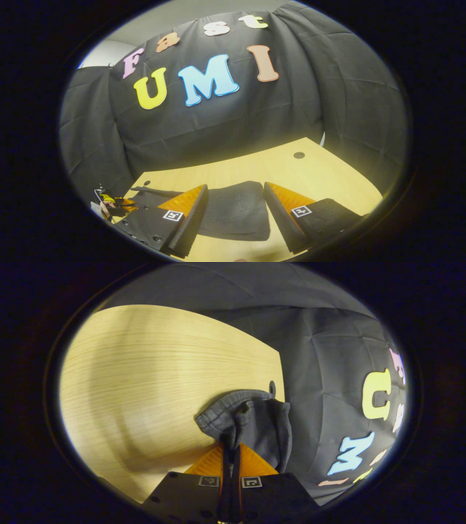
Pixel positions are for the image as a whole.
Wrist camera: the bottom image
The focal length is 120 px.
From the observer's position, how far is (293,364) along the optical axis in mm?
636

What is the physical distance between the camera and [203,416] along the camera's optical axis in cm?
14.1

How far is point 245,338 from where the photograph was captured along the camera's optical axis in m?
0.24

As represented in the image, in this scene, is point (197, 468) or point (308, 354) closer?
point (197, 468)

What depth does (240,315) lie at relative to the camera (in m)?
0.80

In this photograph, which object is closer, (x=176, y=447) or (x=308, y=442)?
(x=176, y=447)

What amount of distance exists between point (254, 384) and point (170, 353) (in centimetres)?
20.3

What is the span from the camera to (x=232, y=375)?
0.20 m

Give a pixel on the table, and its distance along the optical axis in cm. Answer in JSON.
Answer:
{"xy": [146, 382], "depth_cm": 9.1}

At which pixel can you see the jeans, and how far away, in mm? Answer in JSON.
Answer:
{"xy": [251, 422], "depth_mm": 195}

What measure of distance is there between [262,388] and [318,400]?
49.7 cm

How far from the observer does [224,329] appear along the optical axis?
0.612ft

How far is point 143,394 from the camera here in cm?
8.9

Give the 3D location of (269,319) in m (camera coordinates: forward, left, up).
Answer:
(0.693, -0.294, 0.654)

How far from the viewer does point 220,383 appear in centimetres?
17.6

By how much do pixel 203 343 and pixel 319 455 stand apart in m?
0.93

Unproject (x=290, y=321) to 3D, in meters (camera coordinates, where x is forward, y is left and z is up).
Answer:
(0.608, -0.418, 0.591)

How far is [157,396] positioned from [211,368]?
0.294 feet

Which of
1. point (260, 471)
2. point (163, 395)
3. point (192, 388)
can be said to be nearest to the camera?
point (260, 471)
